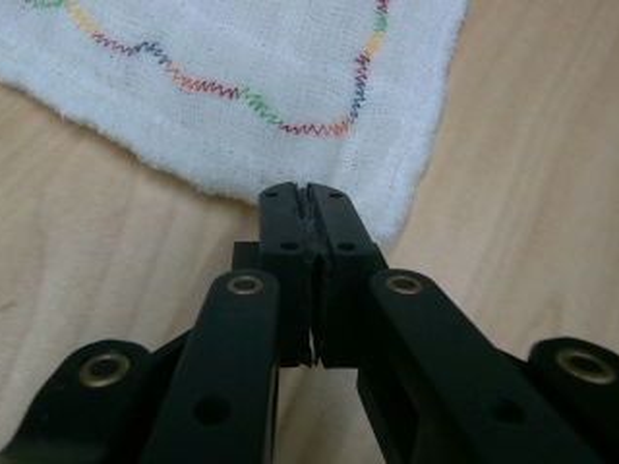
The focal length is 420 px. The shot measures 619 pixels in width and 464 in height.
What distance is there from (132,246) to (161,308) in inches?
0.72

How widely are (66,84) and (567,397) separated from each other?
0.138 m

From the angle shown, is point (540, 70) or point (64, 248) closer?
point (64, 248)

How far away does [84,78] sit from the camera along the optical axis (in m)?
0.120

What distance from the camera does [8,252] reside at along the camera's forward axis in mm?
100

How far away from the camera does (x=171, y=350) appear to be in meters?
0.070

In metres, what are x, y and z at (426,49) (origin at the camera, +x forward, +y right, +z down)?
(0.140, 0.038, -0.060)

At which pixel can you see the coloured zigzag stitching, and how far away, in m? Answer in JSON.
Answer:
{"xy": [250, 95], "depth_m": 0.126}

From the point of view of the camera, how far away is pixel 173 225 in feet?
0.359

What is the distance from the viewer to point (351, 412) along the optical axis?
101 mm

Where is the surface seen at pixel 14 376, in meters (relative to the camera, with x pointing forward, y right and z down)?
(0.091, -0.069, 0.034)

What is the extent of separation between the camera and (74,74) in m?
0.120

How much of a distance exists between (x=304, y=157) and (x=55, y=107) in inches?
2.92

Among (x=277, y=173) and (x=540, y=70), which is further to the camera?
(x=540, y=70)

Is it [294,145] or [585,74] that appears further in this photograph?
[585,74]

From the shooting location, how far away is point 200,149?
0.117 m

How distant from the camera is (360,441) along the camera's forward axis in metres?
0.099

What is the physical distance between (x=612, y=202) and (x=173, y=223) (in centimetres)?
12.8
